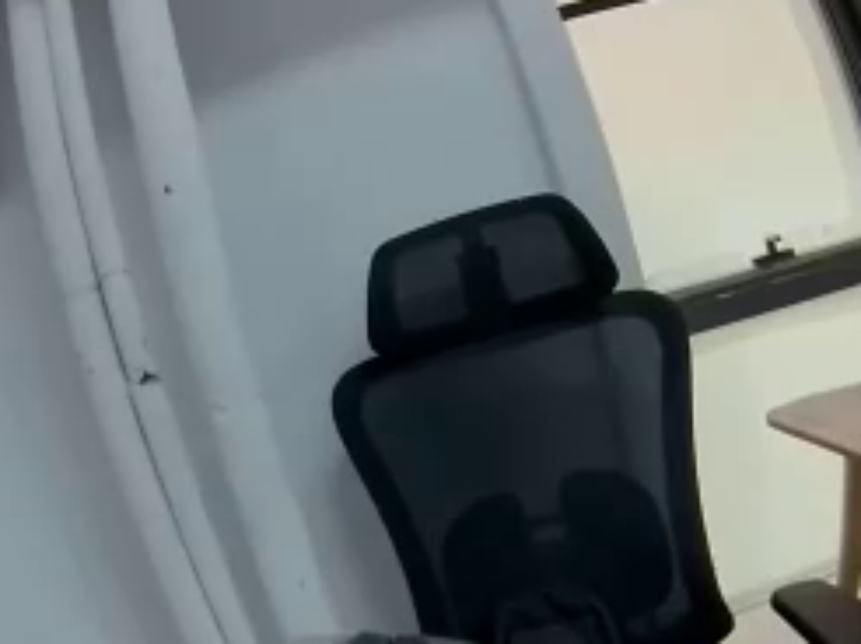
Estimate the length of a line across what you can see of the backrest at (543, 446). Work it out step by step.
True size ≈ 48.7 cm
Opposite edges: (361, 474), (690, 424)
Apparent size = √((690 − 361)² + (474 − 424)²) = 333 px
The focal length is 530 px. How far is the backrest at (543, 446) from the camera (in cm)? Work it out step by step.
Depth = focal length × true size / apparent size = 530 × 48.7 / 333 = 77.5 cm
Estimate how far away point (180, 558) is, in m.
0.750
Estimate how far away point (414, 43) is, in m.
0.829
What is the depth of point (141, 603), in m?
1.004
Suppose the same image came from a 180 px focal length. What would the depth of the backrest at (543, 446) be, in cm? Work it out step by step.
Depth = focal length × true size / apparent size = 180 × 48.7 / 333 = 26.3 cm
